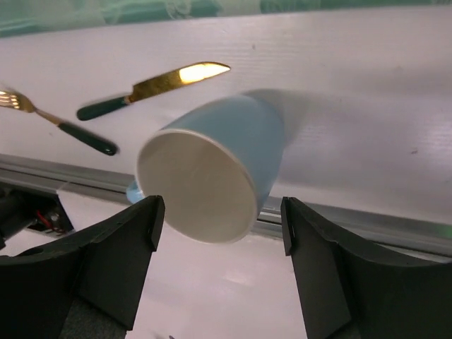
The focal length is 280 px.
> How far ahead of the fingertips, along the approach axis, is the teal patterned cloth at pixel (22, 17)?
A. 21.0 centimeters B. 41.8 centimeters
A
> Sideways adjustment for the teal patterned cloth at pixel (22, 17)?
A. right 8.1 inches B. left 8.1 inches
B
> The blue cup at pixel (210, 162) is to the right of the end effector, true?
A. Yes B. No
B
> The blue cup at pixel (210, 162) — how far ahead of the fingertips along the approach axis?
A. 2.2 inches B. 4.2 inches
A
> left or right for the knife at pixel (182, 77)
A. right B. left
B
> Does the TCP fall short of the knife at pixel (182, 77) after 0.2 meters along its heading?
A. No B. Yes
A
